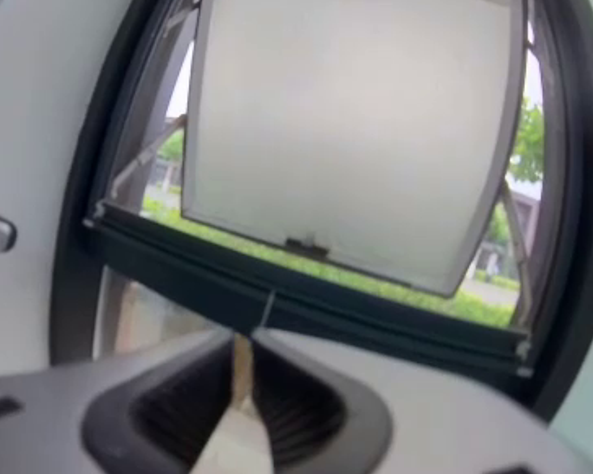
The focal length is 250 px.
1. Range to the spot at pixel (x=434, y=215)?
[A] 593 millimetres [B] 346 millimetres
[A] 593 millimetres
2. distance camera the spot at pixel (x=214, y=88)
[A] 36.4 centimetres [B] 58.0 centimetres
[B] 58.0 centimetres
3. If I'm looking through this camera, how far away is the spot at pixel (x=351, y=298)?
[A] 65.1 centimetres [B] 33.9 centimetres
[B] 33.9 centimetres
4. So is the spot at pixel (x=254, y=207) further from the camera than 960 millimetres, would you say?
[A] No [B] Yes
[A] No
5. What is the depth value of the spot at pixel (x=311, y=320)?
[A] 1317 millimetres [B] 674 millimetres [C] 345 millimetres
[C] 345 millimetres
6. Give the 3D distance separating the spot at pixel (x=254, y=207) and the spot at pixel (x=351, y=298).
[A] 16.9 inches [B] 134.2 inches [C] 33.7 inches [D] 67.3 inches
[A] 16.9 inches
